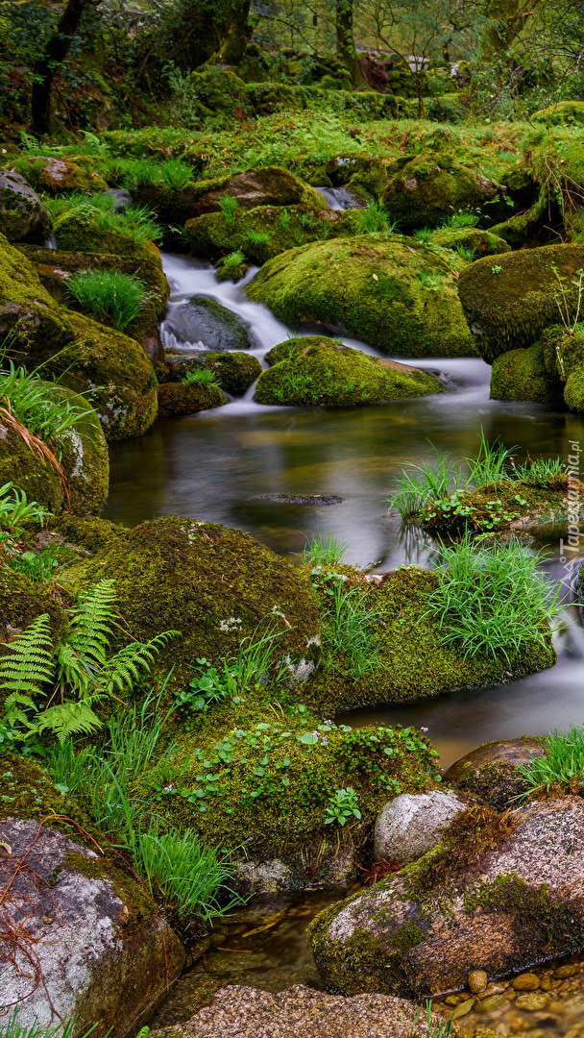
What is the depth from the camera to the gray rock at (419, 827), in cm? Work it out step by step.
Opposite edges: (441, 791), (376, 859)
Actual size across the line of sight ≈ 33.7 cm
Apparent size = sqrt((441 - 376)^2 + (859 - 791)^2) = 94 px
Focal length ≈ 720 px
Distance = focal length * actual size / apparent size = 720 * 33.7 / 94 = 258.1 cm
